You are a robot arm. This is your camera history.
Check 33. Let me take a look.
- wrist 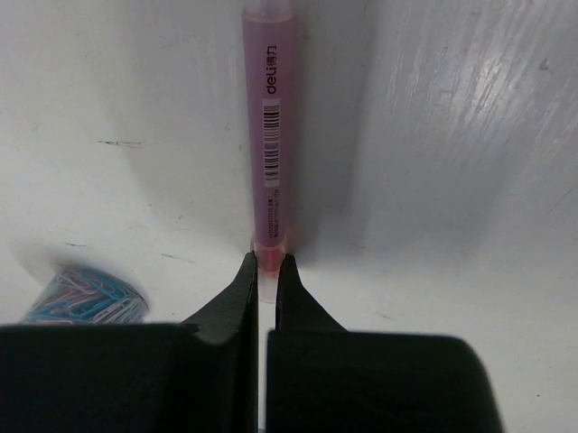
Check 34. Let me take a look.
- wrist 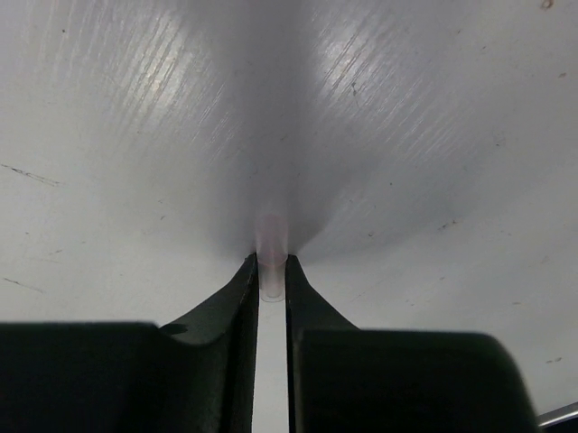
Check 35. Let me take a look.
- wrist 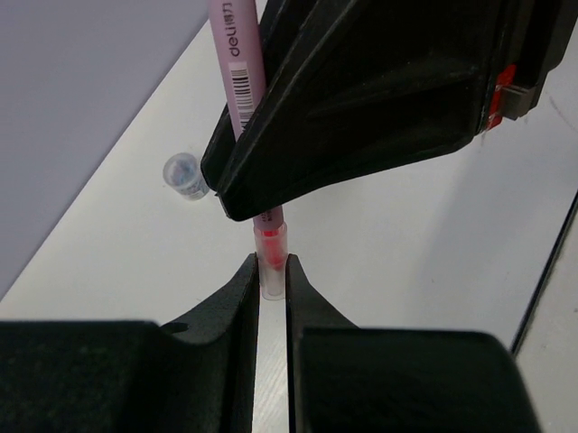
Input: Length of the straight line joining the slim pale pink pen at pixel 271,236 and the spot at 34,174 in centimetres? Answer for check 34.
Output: Roughly 8.4 centimetres.
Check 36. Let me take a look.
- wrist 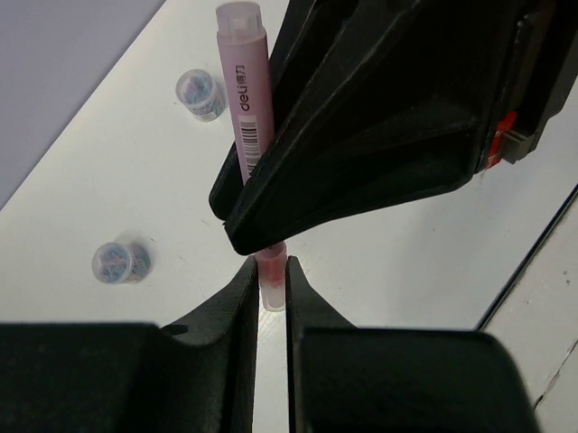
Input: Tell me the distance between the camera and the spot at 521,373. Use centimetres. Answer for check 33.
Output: Estimated at 17.8 centimetres.
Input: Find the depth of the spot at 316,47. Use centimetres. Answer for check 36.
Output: It's about 10.2 centimetres away.
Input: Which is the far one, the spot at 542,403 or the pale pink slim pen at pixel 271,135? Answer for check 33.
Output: Probably the spot at 542,403.
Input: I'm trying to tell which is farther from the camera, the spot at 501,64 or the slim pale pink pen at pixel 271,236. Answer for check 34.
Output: The slim pale pink pen at pixel 271,236 is farther.
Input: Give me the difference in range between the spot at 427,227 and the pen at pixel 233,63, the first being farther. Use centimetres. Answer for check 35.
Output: It's 39.8 centimetres farther away.
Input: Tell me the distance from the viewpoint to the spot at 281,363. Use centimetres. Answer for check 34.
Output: Estimated at 21.0 centimetres.
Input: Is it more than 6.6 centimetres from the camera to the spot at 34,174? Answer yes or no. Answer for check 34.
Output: Yes.
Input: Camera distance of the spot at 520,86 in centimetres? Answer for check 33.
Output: 7.9 centimetres or so.
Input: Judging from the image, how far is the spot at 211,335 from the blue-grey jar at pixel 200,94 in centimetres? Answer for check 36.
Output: Looks like 50.2 centimetres.
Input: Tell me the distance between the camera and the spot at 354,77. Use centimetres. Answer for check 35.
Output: Approximately 9.3 centimetres.
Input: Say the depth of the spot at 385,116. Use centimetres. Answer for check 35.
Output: The depth is 10.5 centimetres.
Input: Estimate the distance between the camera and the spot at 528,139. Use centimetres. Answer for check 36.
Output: 10.4 centimetres from the camera.
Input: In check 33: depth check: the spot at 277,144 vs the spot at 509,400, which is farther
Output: I think the spot at 509,400.
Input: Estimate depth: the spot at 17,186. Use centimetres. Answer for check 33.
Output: Looks like 15.1 centimetres.
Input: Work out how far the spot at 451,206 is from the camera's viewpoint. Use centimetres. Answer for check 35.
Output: The spot at 451,206 sits about 48.9 centimetres away.
